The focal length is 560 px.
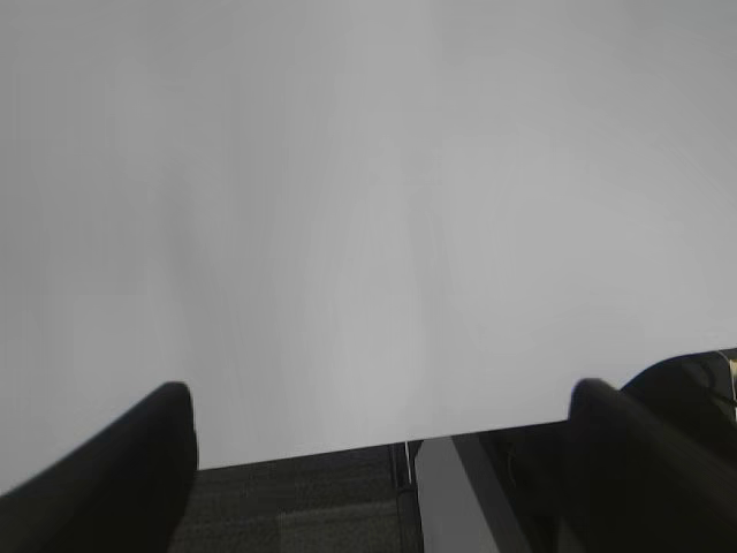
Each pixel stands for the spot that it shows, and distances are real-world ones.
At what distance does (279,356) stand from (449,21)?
0.180 metres

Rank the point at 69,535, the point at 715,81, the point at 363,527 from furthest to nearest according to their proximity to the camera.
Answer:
the point at 363,527 → the point at 715,81 → the point at 69,535

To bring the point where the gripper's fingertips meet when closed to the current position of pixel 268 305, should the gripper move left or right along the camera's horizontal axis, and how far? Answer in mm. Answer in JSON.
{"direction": "left", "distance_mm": 51}

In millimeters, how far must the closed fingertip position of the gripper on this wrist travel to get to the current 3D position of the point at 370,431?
167

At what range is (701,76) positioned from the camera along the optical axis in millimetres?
270

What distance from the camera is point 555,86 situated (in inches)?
10.63

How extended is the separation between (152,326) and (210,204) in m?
0.066

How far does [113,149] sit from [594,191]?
23.1cm

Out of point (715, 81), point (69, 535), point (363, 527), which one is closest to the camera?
point (69, 535)

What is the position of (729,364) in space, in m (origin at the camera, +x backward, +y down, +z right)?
(-0.278, 0.052, 0.175)

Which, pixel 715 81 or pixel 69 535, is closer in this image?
pixel 69 535

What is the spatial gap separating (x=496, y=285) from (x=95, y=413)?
206 millimetres

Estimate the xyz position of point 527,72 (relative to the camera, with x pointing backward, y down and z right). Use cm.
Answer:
(-27.0, -8.8, 7.5)

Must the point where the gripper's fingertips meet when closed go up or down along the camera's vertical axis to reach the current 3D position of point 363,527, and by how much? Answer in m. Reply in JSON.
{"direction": "down", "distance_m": 0.387}

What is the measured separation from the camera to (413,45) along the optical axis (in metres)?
0.269

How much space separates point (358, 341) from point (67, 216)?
152 millimetres

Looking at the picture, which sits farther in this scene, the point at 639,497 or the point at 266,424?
the point at 266,424

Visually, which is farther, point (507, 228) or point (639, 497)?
point (507, 228)

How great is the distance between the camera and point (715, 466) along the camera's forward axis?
0.278ft

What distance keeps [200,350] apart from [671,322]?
0.229 m

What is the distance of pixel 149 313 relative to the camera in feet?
0.905

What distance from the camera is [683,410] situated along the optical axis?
0.278 meters

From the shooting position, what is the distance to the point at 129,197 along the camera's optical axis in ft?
0.894

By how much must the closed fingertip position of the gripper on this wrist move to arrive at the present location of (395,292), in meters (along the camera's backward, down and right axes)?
(-0.156, -0.019, 0.010)

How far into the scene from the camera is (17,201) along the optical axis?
27.2cm

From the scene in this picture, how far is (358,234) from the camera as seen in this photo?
10.79 inches

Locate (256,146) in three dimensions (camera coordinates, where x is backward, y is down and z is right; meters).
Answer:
(-0.271, -0.053, -0.054)
